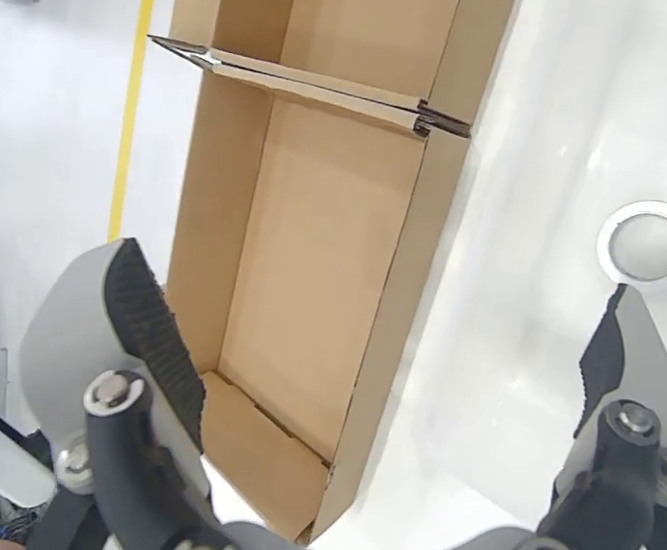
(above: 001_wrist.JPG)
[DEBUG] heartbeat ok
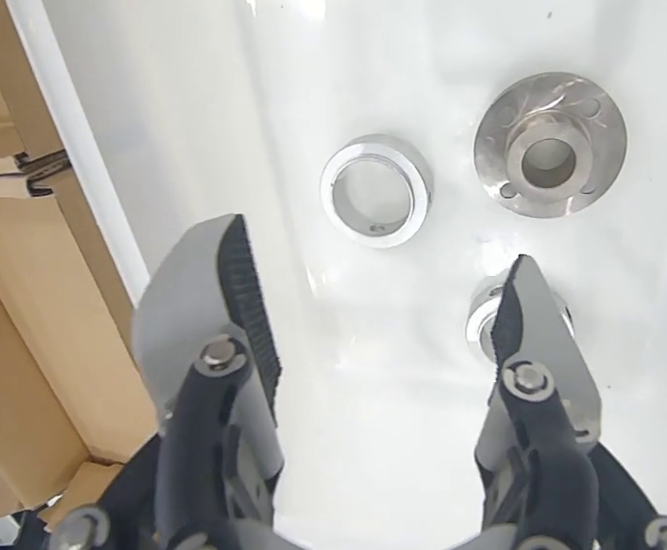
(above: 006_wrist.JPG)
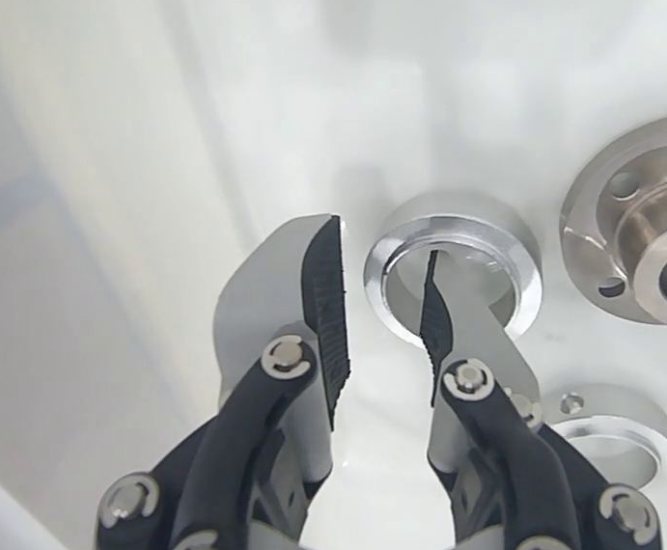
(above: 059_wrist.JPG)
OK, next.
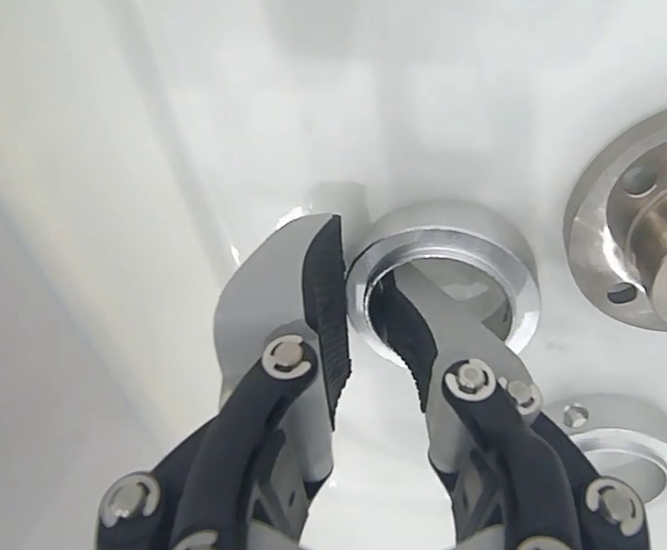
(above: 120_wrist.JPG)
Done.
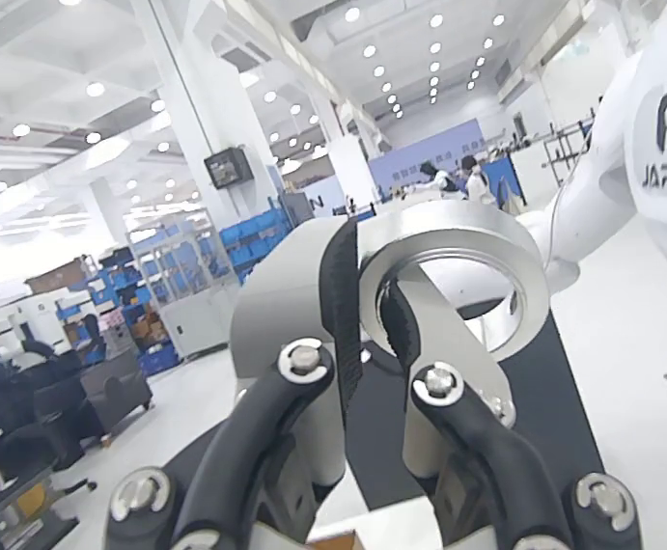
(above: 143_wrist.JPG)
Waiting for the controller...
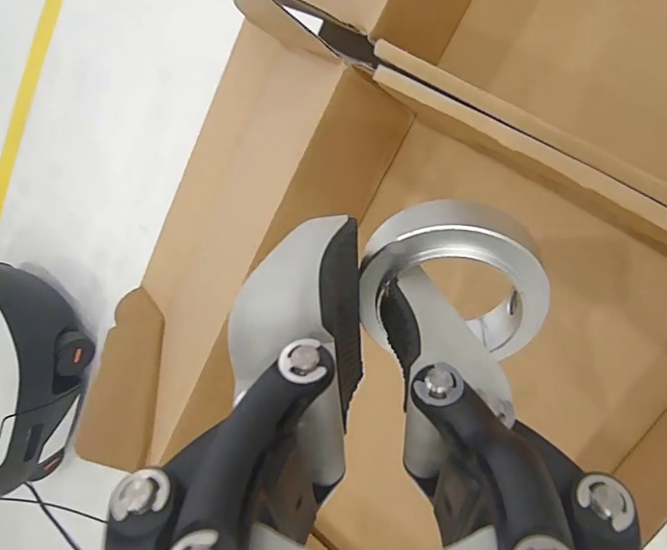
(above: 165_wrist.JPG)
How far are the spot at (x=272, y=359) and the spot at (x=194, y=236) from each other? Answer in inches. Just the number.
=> 15.6
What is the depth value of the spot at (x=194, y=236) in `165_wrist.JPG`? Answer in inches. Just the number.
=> 18.3
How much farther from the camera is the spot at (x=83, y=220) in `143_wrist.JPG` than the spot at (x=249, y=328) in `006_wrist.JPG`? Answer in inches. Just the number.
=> 291.8
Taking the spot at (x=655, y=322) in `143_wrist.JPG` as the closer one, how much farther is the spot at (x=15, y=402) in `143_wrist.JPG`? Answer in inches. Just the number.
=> 32.0
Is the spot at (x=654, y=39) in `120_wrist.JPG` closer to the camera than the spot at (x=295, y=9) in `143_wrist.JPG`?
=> yes
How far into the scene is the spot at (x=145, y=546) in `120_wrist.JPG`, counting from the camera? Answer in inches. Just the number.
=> 2.7
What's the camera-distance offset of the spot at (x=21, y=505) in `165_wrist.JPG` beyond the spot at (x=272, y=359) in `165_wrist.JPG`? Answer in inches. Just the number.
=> 69.1
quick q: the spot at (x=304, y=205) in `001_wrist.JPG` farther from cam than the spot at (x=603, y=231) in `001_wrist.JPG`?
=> yes
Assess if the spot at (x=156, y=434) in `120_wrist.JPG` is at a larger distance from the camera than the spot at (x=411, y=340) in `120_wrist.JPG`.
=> yes
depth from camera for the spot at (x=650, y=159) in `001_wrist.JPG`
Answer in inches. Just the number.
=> 9.2
